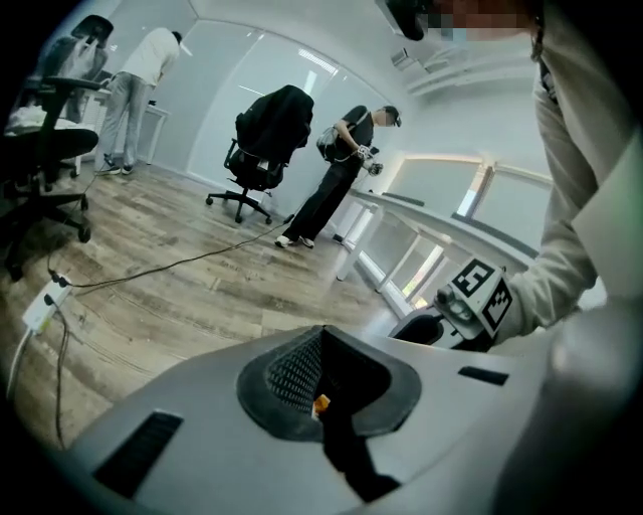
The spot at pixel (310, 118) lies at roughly 1.03 meters from the camera.
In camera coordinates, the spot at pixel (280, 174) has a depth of 1.25 meters.
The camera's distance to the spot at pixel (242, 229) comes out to 1.14 meters.
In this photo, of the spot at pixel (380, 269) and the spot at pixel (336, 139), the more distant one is the spot at pixel (380, 269).
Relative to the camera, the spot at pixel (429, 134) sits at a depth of 1.47 meters.
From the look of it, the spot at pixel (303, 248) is 1.47 meters from the camera.
